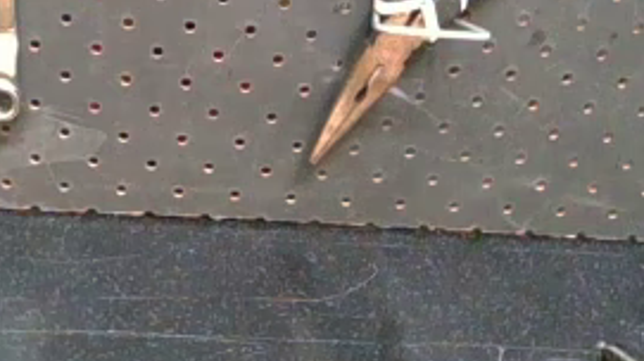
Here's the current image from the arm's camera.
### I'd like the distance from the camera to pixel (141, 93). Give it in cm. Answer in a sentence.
Pixel (141, 93) lies at roughly 32.8 cm from the camera.

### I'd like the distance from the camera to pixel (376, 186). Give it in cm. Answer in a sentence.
Pixel (376, 186) lies at roughly 37.0 cm from the camera.

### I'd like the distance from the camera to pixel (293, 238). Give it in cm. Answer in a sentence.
Pixel (293, 238) lies at roughly 36.2 cm from the camera.

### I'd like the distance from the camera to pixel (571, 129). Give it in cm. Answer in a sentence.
Pixel (571, 129) lies at roughly 37.2 cm from the camera.

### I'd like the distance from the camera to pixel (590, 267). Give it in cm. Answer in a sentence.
Pixel (590, 267) lies at roughly 38.1 cm from the camera.

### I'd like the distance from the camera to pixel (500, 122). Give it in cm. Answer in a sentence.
Pixel (500, 122) lies at roughly 36.5 cm from the camera.

